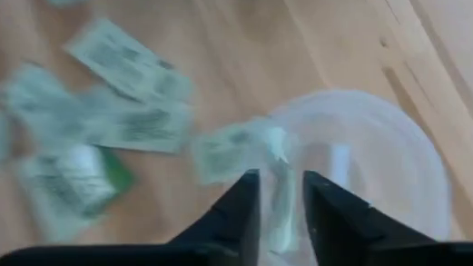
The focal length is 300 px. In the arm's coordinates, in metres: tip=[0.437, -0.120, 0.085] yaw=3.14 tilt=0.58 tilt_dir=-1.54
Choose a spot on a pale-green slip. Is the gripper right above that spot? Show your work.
Pale-green slip: at (275, 152)
Going straight down, the gripper lands at: (274, 187)
Gap right in the picture ≈ 0.001 m
Gap up in the picture ≈ 0.023 m
Picture right, in the arm's axes = (cos(yaw), sin(yaw)) = (cos(3.14), sin(3.14)) = (-1.000, 0.002)
Picture up, in the arm's axes = (-sin(yaw), cos(yaw)) = (-0.002, -1.000)
Move = gap right * picture right + gap up * picture up = 0.001 * (-1.000, 0.002) + 0.023 * (-0.002, -1.000) = (-0.001, -0.023) m
New position = tip + move = (0.437, -0.120) + (-0.001, -0.023) = (0.436, -0.143) m
Distance to move = sqrt((-0.001)^2 + (-0.023)^2) = 0.023 m
Lined up (within 0.02 m)? 0.023 >= 0.02, so no
